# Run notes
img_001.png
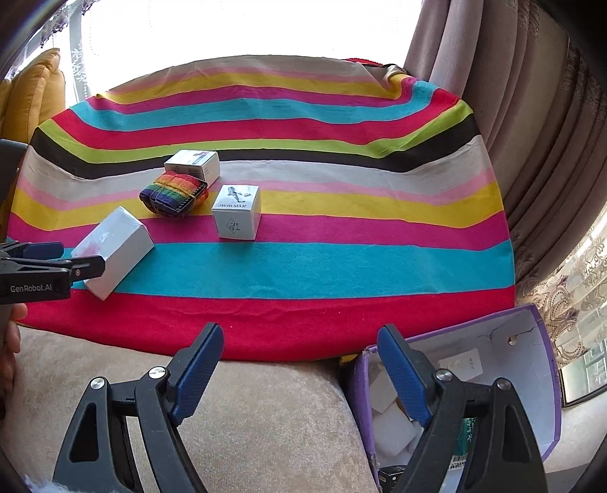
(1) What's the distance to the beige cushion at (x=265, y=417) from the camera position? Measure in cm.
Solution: 11.5 centimetres
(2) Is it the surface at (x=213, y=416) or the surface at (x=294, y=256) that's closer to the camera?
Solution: The surface at (x=213, y=416)
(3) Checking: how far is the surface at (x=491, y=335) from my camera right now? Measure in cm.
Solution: 28.6 centimetres
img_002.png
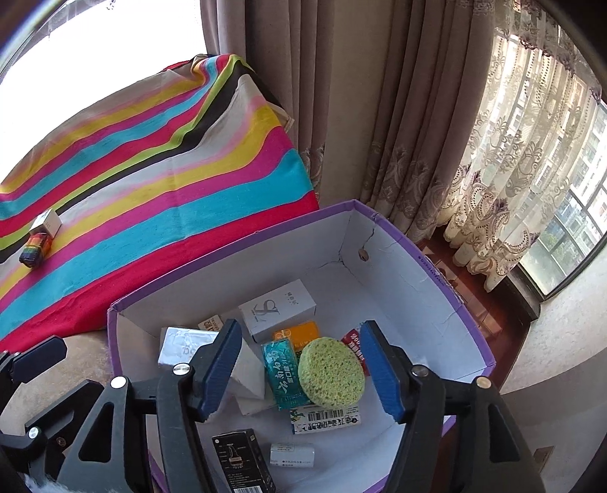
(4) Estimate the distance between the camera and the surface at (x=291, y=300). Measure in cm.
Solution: 26.9 centimetres
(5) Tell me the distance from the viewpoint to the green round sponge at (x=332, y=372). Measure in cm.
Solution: 20.3 centimetres
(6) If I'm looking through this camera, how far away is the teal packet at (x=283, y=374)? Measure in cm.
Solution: 20.5 centimetres
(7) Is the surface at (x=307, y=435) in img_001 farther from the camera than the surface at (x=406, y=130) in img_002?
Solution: No
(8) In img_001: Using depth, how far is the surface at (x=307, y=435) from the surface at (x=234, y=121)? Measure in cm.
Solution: 50.1 centimetres
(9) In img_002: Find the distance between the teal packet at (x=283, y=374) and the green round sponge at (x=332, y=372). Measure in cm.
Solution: 4.7 centimetres
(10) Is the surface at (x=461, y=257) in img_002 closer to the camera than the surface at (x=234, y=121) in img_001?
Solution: No
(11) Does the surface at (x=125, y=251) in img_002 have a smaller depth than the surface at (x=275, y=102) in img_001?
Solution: Yes
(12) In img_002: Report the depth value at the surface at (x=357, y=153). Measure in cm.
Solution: 83.2 centimetres
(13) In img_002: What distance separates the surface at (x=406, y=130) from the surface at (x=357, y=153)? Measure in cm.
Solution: 23.2 centimetres
